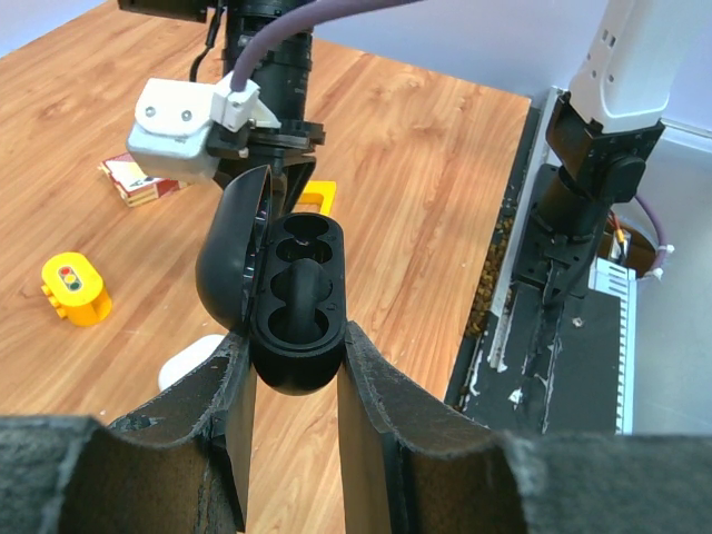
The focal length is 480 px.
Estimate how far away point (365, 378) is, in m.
0.10
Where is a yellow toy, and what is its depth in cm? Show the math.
Position in the image: (73, 284)
Endpoints: (54, 257), (97, 322)
Apparent span = √((97 − 54)² + (322 − 257)²) = 78 px
Actual span ≈ 6.8 cm
Depth = focal length × actual span / apparent span = 480 × 6.8 / 78 = 41.8 cm
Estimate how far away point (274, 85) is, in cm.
29.3
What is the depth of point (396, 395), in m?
0.09
